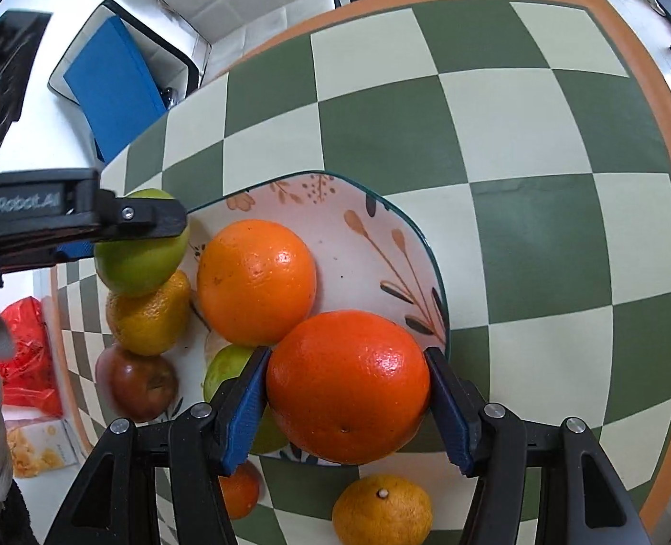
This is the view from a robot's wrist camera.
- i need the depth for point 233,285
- The z-distance from the camera to point 233,285 is 12.4cm.
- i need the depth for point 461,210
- The z-distance from the camera to point 461,210 is 14.2cm.
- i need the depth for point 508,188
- The z-distance from the camera to point 508,188 is 13.2cm.
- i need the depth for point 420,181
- The z-distance from the camera to point 420,181 is 15.0cm.
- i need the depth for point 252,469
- The z-distance from the camera to point 252,469 is 19.0cm.
